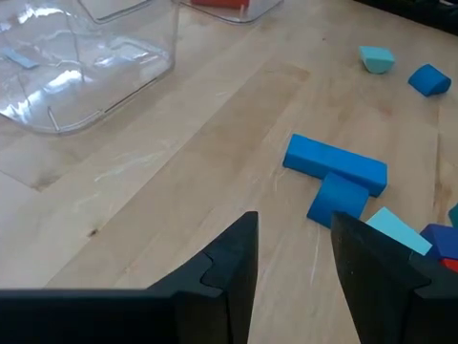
horizontal and vertical gripper correction for the light-blue cube at <377, 56> (millimeters) = 117 to the right, 63 up
the teal block at <385, 223> distance from fingertips (millimeters) = 104
the blue block at <313, 158> left/right from fingers (millimeters) = 25 to the right
the light-blue cube at <377, 56> forward offset from the gripper tips along the gripper's pointing direction (millimeters) = 277
